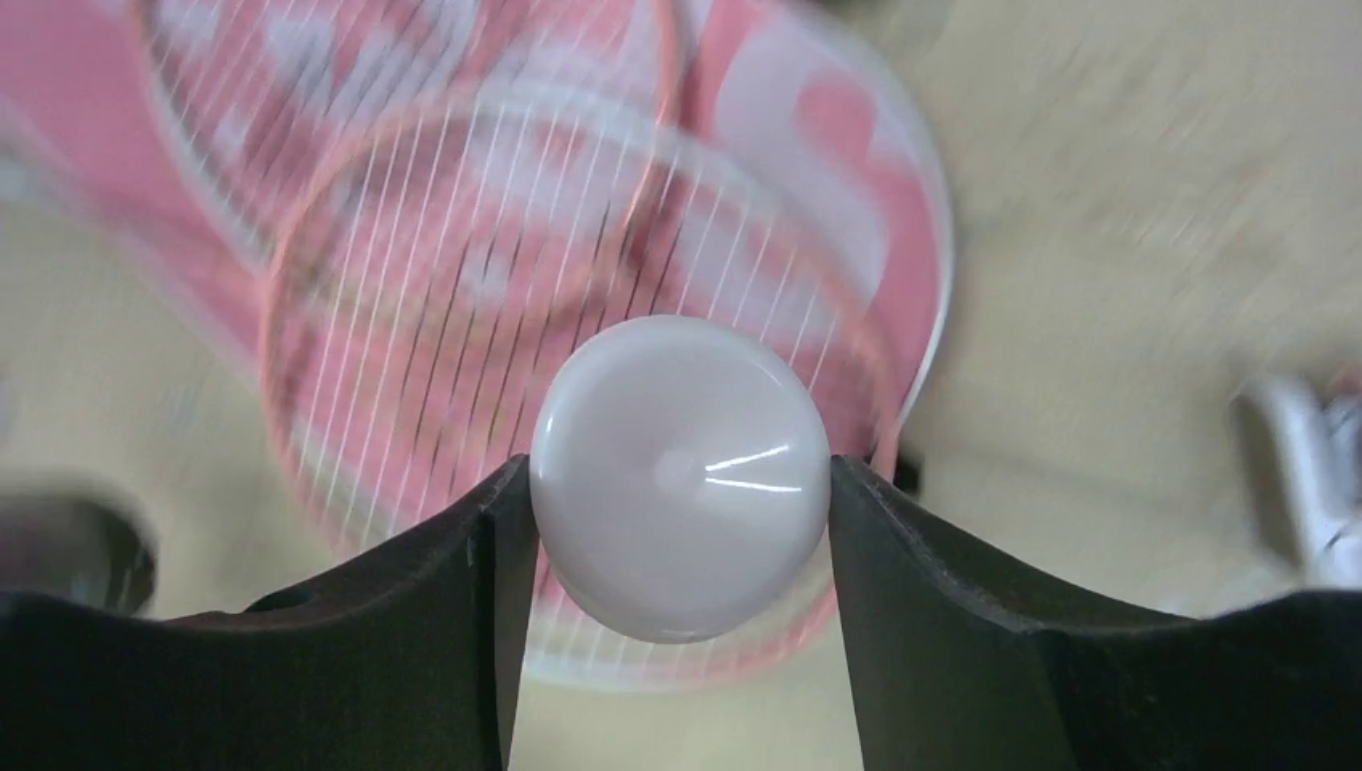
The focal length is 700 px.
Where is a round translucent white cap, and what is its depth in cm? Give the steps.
Position in the image: (678, 450)
Opposite edges: (680, 317), (680, 641)
Size in pixels = 641 - 317 = 324 px
Real size: about 6.1 cm
Distance = focal length * real size / size in pixels = 700 * 6.1 / 324 = 13.2 cm
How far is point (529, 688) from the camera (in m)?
0.289
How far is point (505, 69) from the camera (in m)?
0.248
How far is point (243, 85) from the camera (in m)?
0.275
